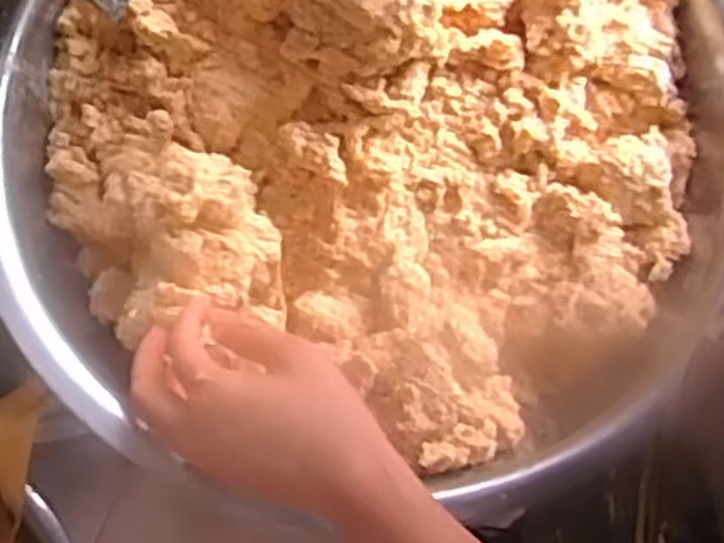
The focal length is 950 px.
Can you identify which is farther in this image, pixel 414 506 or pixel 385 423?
pixel 385 423

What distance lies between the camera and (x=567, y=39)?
0.54 meters

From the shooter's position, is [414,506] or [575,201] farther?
[575,201]

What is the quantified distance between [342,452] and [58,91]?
0.30 metres

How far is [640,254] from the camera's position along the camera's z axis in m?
0.56

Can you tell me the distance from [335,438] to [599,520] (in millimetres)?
266

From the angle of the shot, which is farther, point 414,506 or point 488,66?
point 488,66

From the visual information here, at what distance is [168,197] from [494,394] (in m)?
0.21

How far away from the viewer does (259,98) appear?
0.55 meters

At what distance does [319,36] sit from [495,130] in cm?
11.3

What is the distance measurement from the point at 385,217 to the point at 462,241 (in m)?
0.05

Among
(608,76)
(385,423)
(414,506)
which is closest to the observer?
(414,506)

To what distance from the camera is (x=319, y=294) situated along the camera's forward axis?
0.54 m

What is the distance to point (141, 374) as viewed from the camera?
44.5 cm

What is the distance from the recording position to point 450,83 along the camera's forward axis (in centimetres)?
54.6

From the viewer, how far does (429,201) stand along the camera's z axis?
1.778ft

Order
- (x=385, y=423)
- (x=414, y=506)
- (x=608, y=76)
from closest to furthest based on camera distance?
(x=414, y=506) < (x=385, y=423) < (x=608, y=76)

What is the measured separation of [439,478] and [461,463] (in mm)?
14

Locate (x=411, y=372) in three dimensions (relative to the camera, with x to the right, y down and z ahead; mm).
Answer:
(26, 55, 507)

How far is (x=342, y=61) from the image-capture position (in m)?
0.52

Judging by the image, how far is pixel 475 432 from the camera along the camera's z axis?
20.04 inches

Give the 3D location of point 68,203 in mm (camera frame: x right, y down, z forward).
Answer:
(-173, -40, 552)

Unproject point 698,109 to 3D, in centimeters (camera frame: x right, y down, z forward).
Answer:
(20.2, -9.6, 59.3)
